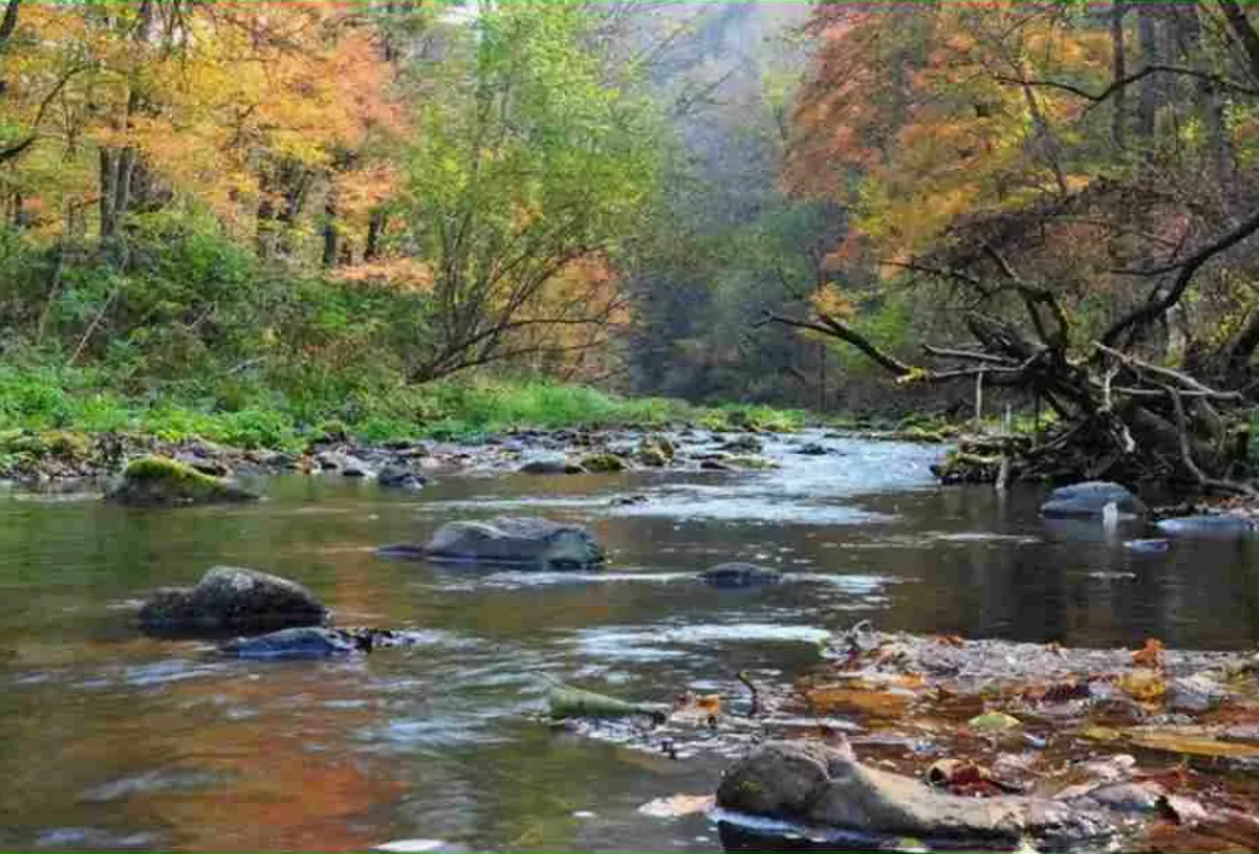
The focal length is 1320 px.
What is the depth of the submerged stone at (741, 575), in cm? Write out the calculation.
Edges: (699, 575), (782, 575)
True span ≈ 37.7 cm
Span in pixels = 782 - 699 = 83 px
Depth = focal length * true span / span in pixels = 1320 * 37.7 / 83 = 599.6 cm
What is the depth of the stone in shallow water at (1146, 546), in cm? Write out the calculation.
Edges: (1122, 546), (1169, 545)
True span ≈ 25.8 cm
Span in pixels = sqrt((1169 - 1122)^2 + (546 - 545)^2) = 47 px
Depth = focal length * true span / span in pixels = 1320 * 25.8 / 47 = 724.6 cm
